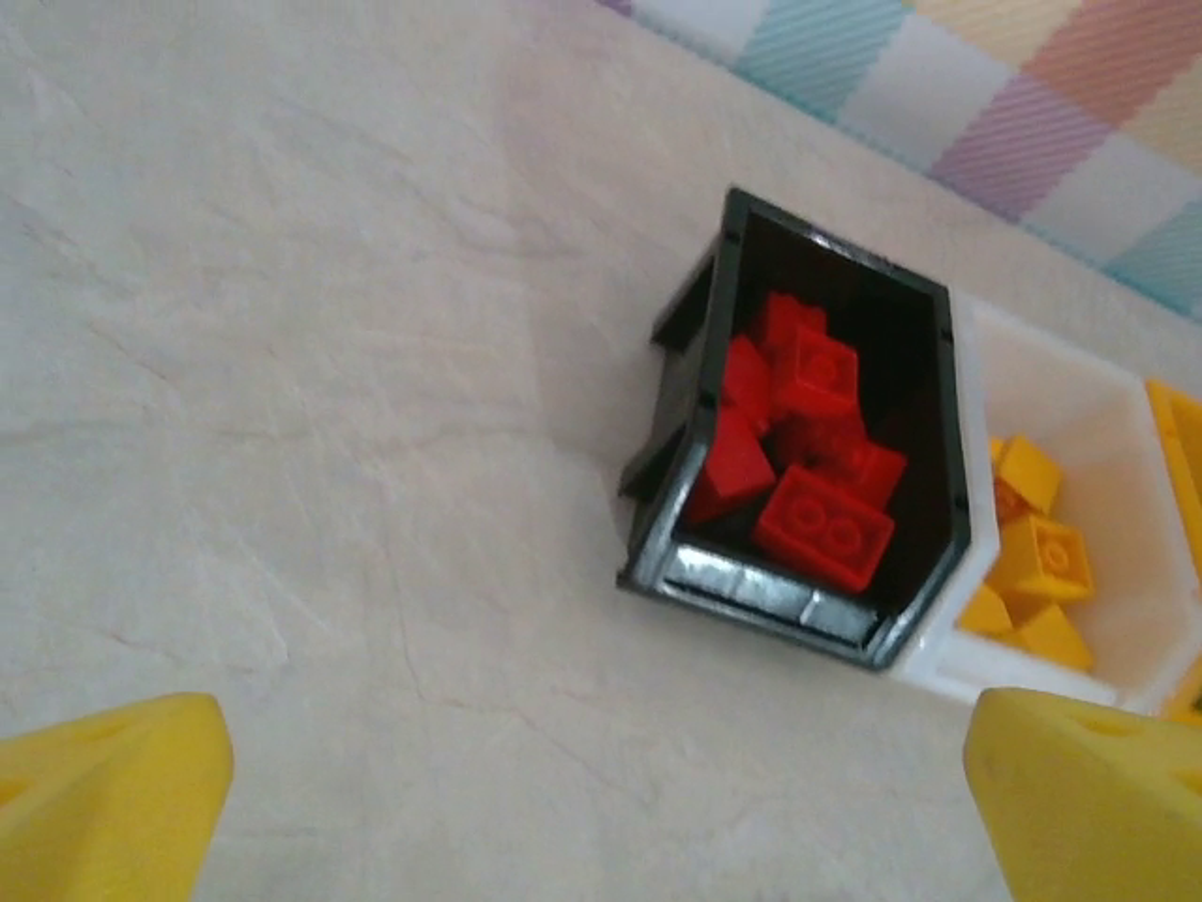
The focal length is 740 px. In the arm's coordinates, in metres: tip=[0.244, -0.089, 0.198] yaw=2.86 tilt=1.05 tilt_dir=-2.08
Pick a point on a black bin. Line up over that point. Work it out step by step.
Black bin: pixel (686, 433)
Spot straight below the gripper: (385, 835)
Gap right in the picture: about 0.075 m
Gap up in the picture: about 0.123 m
Picture right, in the arm's axes = (cos(yaw), sin(yaw)) = (cos(2.86), sin(2.86)) = (-0.961, 0.278)
Picture up, in the arm's axes = (-sin(yaw), cos(yaw)) = (-0.278, -0.961)
Move = gap right * picture right + gap up * picture up = 0.075 * (-0.961, 0.278) + 0.123 * (-0.278, -0.961) = (-0.106, -0.097) m
Target = tip + move = (0.244, -0.089) + (-0.106, -0.097) = (0.138, -0.186) m
Length of the move = sqrt((-0.106)^2 + (-0.097)^2) = 0.144 m
Lined up before the move (within 0.02 m)? 0.144 >= 0.02, so no
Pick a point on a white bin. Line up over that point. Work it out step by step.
White bin: pixel (1109, 433)
Spot straight below the gripper: (385, 835)
Gap right in the picture: about 0.325 m
Gap up in the picture: about 0.185 m
Picture right, in the arm's axes = (cos(yaw), sin(yaw)) = (cos(2.86), sin(2.86)) = (-0.961, 0.278)
Picture up, in the arm's axes = (-sin(yaw), cos(yaw)) = (-0.278, -0.961)
Move = gap right * picture right + gap up * picture up = 0.325 * (-0.961, 0.278) + 0.185 * (-0.278, -0.961) = (-0.364, -0.087) m
Target = tip + move = (0.244, -0.089) + (-0.364, -0.087) = (-0.120, -0.176) m
Length of the move = sqrt((-0.364)^2 + (-0.087)^2) = 0.374 m
Lined up before the move (within 0.02 m)? 0.374 >= 0.02, so no
